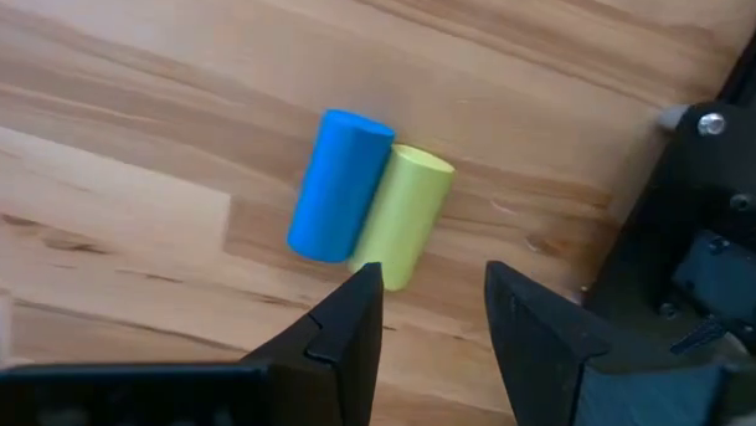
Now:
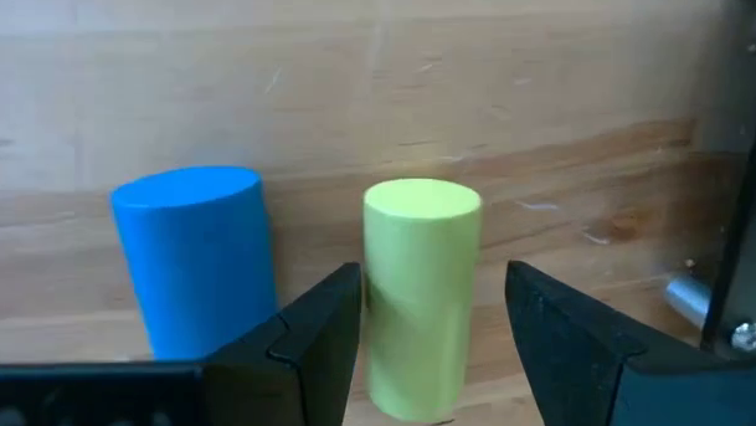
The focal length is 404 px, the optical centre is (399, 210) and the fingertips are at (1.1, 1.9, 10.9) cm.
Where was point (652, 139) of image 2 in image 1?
[584, 197]
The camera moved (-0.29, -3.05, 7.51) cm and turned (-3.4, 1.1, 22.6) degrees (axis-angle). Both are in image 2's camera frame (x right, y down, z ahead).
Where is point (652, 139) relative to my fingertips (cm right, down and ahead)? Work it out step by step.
In image 1: (584, 197)
Lens distortion: small
With the camera's turn undone = (584, 197) rotated by (3.4, -1.1, -22.6) degrees = (553, 105)
Parallax in x = 553 - 652 = -99 px
Pixels from centre = 553 - 399 = 154 px
Depth = (focal length * move right - pixels from centre * move ahead) / parallax = (404 * (-0.29) - 154 * 7.51) / (-99) = (-117.16 - 1156.54) / (-99) = -1273.7 / (-99) = 12.9 cm
Right of the camera = (x - centre x) * depth / focal length = (652 - 399) * 12.9 / 404 = 8.1 cm
Down from the camera = (y - centre y) * depth / focal length = (139 - 210) * 12.9 / 404 = -2.3 cm
Offset = (right, down, depth) - fingertips = (8.1, -2.3, 12.9) - (1.1, 1.9, 10.9) = (7.0, -4.2, 2.0) cm
Would the fingertips close on that exact spot? no
